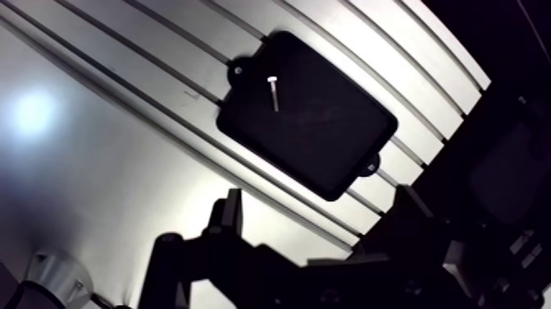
### Which one is farther, camera-wise: point (227, 223) or point (55, 147)?
Point (55, 147), I'd say.

### Depth estimate for point (43, 89), please. Roughly is fine.
It's about 378 mm away.

### Work out how far point (43, 89) is from point (274, 182). Roughly is fine.
About 376 mm apart.

